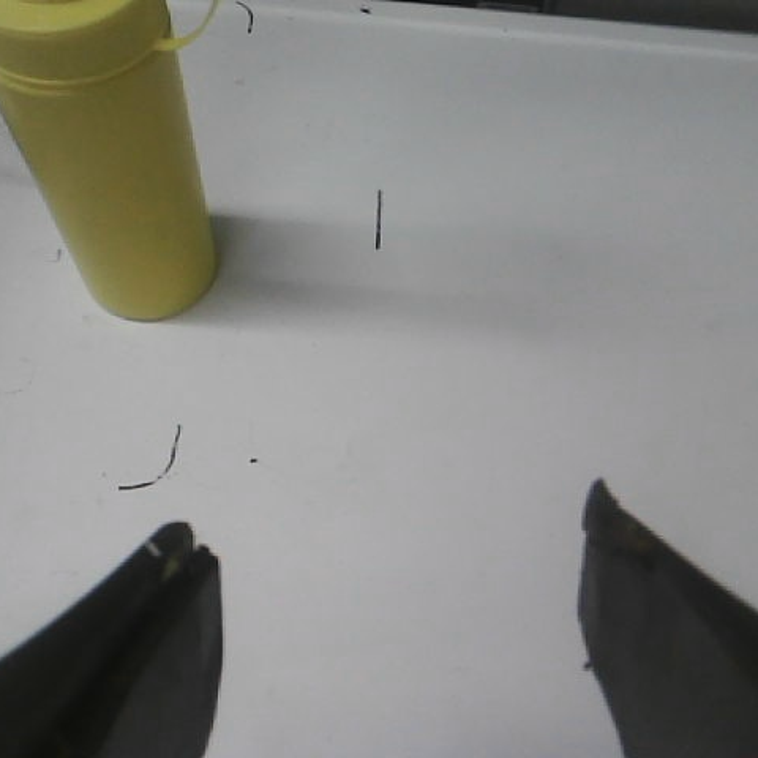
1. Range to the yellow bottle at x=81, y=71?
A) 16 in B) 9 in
B)
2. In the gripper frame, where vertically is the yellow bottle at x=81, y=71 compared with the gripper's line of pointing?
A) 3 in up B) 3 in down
A)
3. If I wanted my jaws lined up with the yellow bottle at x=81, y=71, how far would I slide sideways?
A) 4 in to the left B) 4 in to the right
A)
